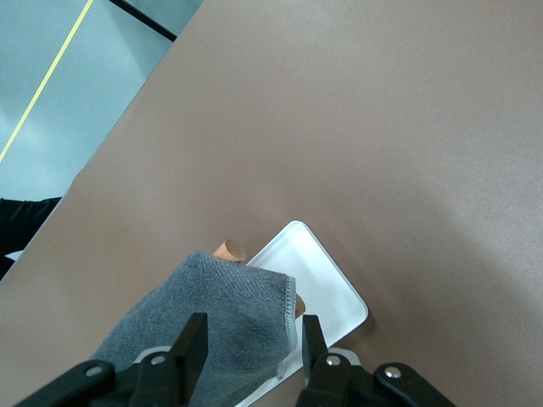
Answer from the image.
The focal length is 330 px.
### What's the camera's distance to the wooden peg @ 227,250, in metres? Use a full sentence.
The wooden peg @ 227,250 lies at roughly 0.184 m from the camera.

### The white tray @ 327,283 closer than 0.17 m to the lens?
No.

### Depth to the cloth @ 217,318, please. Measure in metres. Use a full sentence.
The cloth @ 217,318 lies at roughly 0.177 m from the camera.

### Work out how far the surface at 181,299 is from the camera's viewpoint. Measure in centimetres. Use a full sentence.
The surface at 181,299 lies at roughly 17.8 cm from the camera.

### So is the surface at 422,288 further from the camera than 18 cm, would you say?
Yes.

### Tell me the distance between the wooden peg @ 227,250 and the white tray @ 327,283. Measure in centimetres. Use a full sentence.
The real-world distance between the wooden peg @ 227,250 and the white tray @ 327,283 is approximately 12.5 cm.

